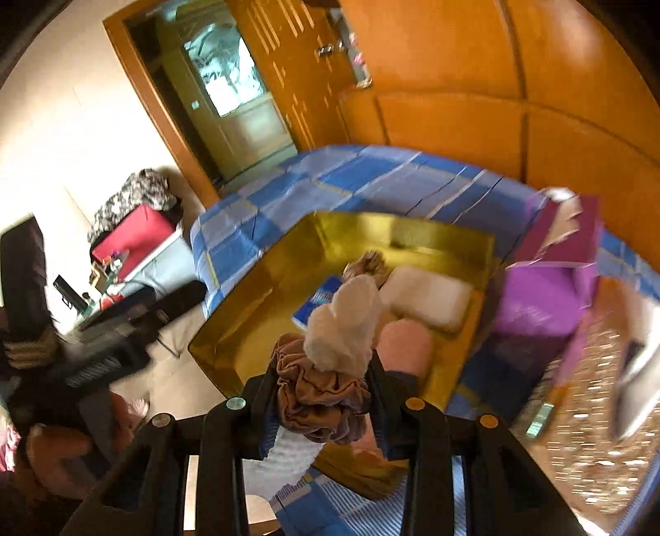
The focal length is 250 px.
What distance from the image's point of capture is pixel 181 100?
6.951ft

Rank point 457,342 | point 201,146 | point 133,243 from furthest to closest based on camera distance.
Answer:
point 201,146, point 133,243, point 457,342

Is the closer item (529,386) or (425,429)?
(425,429)

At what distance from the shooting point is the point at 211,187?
1.563 m

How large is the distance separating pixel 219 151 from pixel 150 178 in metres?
2.144

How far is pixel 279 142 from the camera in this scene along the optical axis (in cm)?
318.2

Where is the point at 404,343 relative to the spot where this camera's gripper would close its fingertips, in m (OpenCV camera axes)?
(0.066, 0.010, 0.073)

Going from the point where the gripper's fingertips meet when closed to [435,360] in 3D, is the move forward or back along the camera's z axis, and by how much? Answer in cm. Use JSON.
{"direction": "forward", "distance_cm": 9.0}

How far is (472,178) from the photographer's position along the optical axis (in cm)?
38.3

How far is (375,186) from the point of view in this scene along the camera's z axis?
18.48 inches

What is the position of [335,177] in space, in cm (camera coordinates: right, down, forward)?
(2.6, -26.0, 55.7)

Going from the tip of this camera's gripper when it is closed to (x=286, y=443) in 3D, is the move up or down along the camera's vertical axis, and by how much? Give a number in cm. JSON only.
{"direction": "down", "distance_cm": 3.4}

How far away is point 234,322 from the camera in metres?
0.332

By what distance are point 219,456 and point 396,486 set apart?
130 millimetres

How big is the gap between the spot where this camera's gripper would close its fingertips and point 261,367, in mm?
184

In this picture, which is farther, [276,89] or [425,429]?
[276,89]

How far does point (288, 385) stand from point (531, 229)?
0.377 m

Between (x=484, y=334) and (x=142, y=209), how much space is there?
1.453m

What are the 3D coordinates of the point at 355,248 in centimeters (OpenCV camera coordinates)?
(4.6, -5.9, 37.0)

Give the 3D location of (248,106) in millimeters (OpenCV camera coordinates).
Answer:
(-1022, -2433, 2643)

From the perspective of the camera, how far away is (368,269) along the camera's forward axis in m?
0.296

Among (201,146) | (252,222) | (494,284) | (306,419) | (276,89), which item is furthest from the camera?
(201,146)

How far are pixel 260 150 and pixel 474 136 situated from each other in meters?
3.381

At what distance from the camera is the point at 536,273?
0.360 feet

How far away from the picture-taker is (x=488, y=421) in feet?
0.200

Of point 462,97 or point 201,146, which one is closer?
point 462,97
